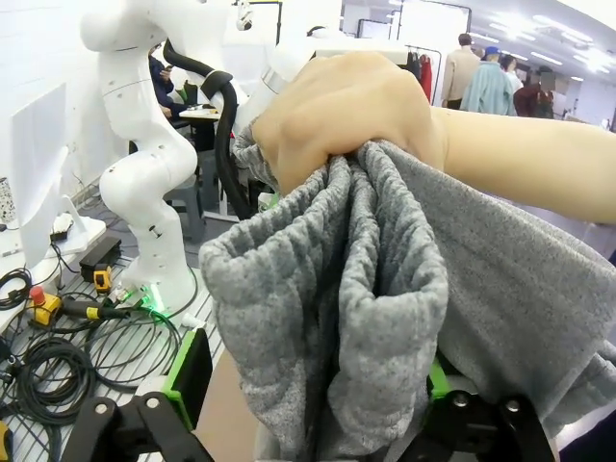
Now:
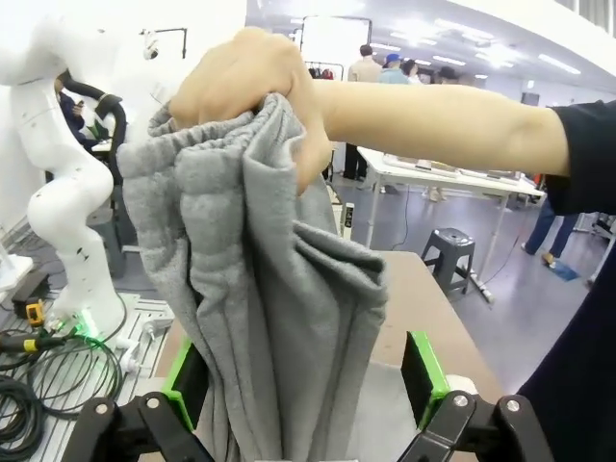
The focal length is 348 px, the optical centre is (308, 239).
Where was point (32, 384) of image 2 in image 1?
[89, 351]
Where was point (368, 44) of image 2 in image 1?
[467, 33]
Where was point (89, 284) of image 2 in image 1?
[160, 260]
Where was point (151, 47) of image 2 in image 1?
[245, 18]
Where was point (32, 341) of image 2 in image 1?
[95, 309]
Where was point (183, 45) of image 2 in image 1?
[278, 19]
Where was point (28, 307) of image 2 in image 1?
[95, 273]
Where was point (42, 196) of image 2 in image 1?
[117, 171]
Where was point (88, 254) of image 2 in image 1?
[161, 232]
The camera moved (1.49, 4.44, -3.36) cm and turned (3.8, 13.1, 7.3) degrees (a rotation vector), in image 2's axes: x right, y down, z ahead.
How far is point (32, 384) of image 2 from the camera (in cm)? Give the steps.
In image 1: (89, 351)
Lens distortion: too large to triangulate
Depth by eye ≈ 54.6 cm
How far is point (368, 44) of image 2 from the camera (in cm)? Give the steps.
In image 1: (467, 33)
Lens distortion: too large to triangulate
Depth by eye ≈ 392.1 cm
